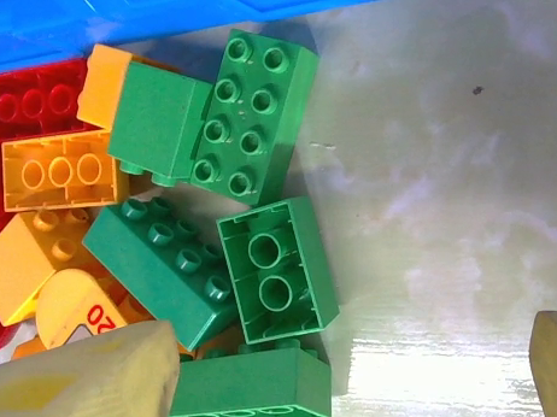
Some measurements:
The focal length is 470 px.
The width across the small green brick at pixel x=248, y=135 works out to 0.035 meters.
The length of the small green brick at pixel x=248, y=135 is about 0.061 meters.
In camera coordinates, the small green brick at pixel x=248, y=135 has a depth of 0.177 meters.
